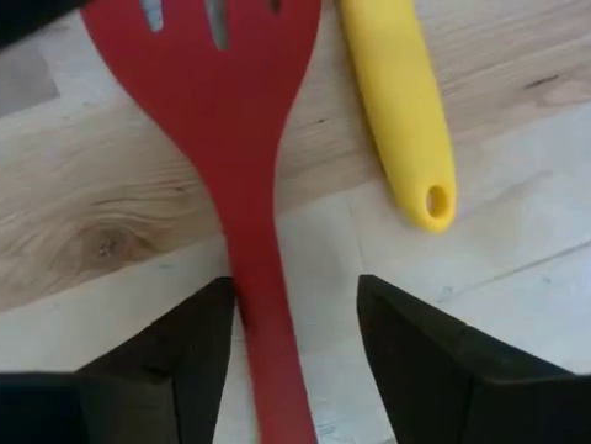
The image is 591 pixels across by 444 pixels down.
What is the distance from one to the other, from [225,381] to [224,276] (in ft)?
0.095

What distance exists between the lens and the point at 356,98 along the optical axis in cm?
9.2

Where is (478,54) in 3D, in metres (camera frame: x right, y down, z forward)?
(0.043, -0.039, 0.097)

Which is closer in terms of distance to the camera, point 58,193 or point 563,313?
point 58,193

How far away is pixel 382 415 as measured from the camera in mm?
120

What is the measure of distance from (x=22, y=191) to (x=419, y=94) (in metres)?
0.087

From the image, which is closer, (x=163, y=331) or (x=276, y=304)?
(x=163, y=331)

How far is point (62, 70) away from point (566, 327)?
15.2cm

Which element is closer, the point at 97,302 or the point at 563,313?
the point at 97,302

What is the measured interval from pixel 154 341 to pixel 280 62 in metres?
0.061

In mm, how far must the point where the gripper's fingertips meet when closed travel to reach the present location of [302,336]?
11

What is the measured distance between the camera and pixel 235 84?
3.31 inches

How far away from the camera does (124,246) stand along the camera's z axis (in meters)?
0.088

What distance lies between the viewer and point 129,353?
62 mm

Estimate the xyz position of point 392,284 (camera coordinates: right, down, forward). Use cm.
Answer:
(2.5, 1.7, 10.8)

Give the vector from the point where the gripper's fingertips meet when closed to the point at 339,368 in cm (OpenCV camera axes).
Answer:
(1.2, 2.0, 0.2)

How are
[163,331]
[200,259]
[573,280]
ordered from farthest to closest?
1. [573,280]
2. [200,259]
3. [163,331]

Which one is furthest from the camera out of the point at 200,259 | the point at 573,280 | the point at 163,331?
the point at 573,280

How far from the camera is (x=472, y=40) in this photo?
0.096 m

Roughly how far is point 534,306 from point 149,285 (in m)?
0.109

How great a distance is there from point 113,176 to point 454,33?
0.083 meters

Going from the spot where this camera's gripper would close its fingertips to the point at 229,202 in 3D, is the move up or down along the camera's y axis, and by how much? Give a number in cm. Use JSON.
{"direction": "up", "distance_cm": 2.4}

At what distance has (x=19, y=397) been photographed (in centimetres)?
3.3

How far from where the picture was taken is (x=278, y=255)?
96mm

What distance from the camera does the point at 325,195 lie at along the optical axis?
0.097 metres

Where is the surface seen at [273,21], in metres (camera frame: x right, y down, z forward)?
(-0.005, -0.042, 0.083)

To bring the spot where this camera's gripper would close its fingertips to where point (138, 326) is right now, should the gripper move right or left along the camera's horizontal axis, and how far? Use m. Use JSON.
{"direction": "left", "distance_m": 0.039}
